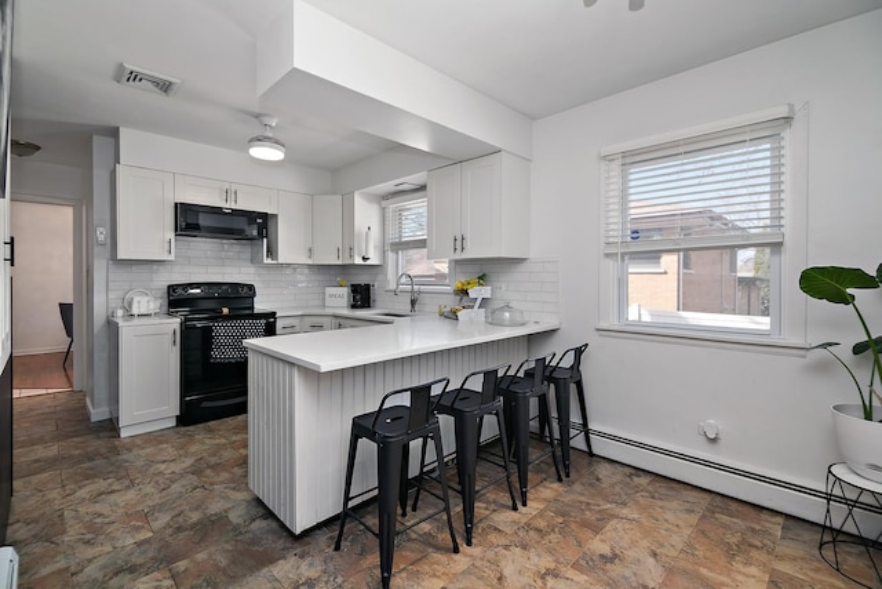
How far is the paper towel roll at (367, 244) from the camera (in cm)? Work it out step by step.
Edges: (370, 225), (365, 262)
Physical span ≈ 39.7 cm
Span in pixels = sqrt((370 - 365)^2 + (262 - 225)^2) = 37 px
Focal length ≈ 430 px
Depth = focal length * physical span / span in pixels = 430 * 39.7 / 37 = 461.4 cm
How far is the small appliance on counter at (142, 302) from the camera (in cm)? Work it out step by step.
Edges: (122, 302), (161, 302)
Physical span ≈ 33.6 cm
Span in pixels = 161 - 122 = 39 px
Depth = focal length * physical span / span in pixels = 430 * 33.6 / 39 = 370.5 cm
